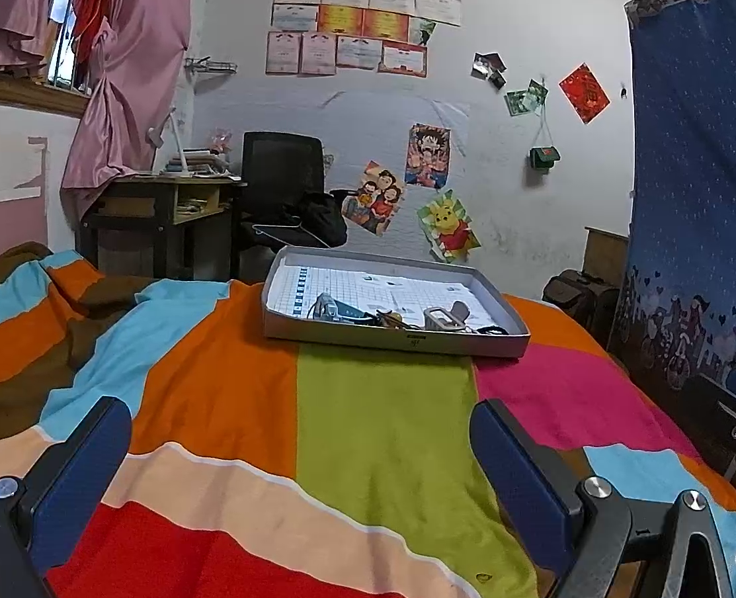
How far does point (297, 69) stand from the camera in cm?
203.1

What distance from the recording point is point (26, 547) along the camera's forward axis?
44mm

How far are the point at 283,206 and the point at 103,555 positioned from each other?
1769 mm

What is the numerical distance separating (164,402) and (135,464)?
0.293 ft

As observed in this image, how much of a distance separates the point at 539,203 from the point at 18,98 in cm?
259.4

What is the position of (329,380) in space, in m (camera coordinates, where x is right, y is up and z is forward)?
(-0.040, -0.088, 0.436)

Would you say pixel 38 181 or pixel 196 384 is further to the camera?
pixel 38 181

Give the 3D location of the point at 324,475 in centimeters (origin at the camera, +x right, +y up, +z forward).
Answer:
(-3.5, -15.9, 33.9)

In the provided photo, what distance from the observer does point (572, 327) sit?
0.65m

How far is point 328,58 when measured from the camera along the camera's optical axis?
202.9 cm

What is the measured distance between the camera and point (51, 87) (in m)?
0.79

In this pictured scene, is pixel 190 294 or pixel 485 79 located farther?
pixel 485 79

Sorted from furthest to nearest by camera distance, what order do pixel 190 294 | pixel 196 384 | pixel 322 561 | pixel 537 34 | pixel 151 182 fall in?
pixel 537 34 → pixel 151 182 → pixel 190 294 → pixel 196 384 → pixel 322 561

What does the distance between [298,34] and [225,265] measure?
4.752 feet

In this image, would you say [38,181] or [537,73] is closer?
[38,181]

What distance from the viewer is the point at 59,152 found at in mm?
914

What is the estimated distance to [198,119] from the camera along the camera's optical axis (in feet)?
6.70

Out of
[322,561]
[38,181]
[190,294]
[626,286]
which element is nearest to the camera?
[322,561]

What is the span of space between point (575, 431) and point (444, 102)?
2148 mm

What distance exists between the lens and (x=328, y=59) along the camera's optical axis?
6.659 ft

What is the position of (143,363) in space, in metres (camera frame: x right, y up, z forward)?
(-0.269, -0.081, 0.435)

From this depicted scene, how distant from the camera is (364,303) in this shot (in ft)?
1.86

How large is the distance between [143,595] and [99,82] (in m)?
1.51
